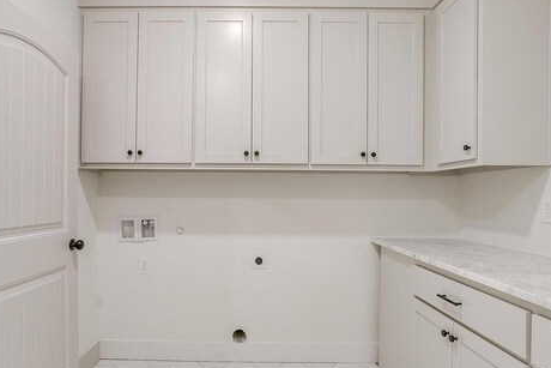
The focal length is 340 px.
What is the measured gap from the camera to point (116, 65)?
2.20 metres

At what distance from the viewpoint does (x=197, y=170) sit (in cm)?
239

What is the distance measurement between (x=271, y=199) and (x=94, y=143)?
4.13 ft

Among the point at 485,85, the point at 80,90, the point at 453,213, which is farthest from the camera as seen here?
the point at 453,213

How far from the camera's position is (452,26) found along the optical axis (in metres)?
2.11

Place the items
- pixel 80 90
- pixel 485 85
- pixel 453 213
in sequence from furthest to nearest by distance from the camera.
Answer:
pixel 453 213 > pixel 80 90 > pixel 485 85

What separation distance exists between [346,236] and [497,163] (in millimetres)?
1059

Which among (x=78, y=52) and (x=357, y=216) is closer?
(x=78, y=52)

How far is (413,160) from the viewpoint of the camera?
2.28 m

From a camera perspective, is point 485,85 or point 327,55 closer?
point 485,85

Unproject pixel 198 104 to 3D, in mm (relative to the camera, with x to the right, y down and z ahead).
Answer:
(-503, -504, 2205)

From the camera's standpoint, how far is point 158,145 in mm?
2175

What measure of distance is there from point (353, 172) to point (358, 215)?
34 centimetres

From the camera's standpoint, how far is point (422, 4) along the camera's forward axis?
2.32 meters

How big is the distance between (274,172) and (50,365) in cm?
175

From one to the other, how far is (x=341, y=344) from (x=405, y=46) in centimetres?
209

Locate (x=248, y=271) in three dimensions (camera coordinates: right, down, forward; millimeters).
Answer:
(-205, 653, 2497)

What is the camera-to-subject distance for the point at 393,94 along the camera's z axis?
7.51 feet

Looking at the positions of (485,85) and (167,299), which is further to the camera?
(167,299)

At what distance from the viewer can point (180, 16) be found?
7.32 feet

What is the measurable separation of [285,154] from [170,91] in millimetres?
842

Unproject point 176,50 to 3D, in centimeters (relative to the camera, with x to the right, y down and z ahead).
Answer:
(-64, -85, 222)

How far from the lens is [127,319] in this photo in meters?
2.41
